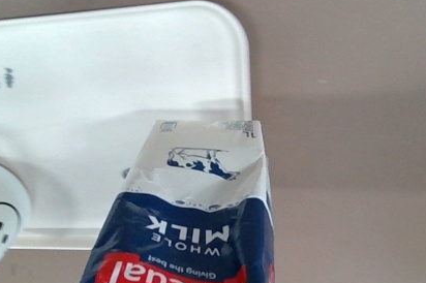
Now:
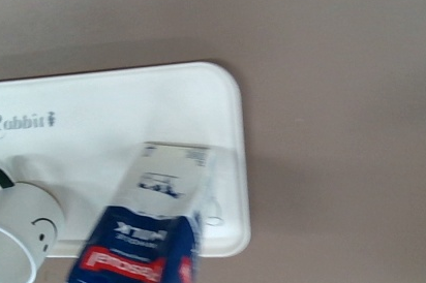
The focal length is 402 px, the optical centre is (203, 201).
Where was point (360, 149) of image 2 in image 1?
[397, 119]
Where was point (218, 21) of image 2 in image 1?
out of view
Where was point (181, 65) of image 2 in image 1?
[174, 5]
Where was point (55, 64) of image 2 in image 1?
[11, 4]
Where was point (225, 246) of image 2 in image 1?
hidden
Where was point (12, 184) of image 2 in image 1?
out of view
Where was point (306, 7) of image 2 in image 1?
out of view
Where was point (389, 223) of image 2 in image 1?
[423, 212]
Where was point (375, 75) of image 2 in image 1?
out of view
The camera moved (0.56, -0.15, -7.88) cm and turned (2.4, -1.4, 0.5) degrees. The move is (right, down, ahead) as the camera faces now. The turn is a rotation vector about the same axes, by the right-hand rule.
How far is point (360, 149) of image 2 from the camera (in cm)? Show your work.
Match in image 1: (397, 119)
Lens distortion: small
Without the rotation = (397, 119) rotated by (-2.4, 1.4, -0.5) degrees = (407, 134)
Parallax in x = 407 - 360 = 47 px
Pixels from centre = 407 - 203 = 204 px
Depth = (focal length * move right - pixels from centre * move ahead) / parallax = (402 * 0.56 - 204 * (-7.88)) / 47 = (225.12 - (-1607.52)) / 47 = 1832.64 / 47 = 39.0 cm
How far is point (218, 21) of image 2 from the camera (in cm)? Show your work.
Match in image 1: out of view, so can't triangulate
Depth ≈ 34.3 cm
